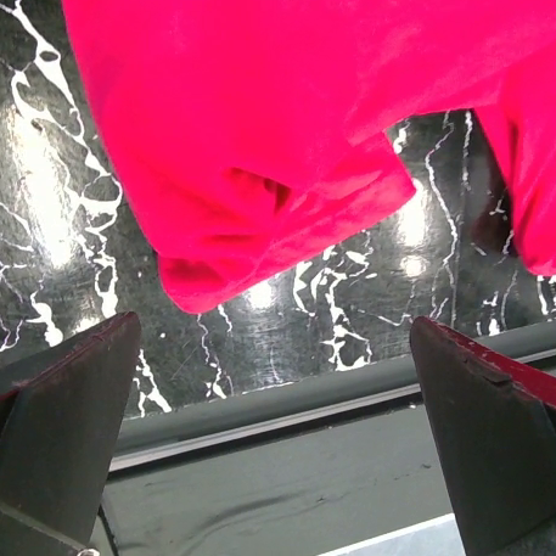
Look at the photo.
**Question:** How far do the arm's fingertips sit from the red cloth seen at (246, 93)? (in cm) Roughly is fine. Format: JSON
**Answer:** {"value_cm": 9}

